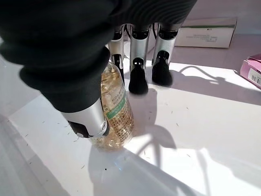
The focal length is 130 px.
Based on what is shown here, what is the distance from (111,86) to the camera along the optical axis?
8.9cm

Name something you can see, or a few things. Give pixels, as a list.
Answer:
- white drawer floor (196, 122)
- bottle (118, 119)

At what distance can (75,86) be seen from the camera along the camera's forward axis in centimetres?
4.5
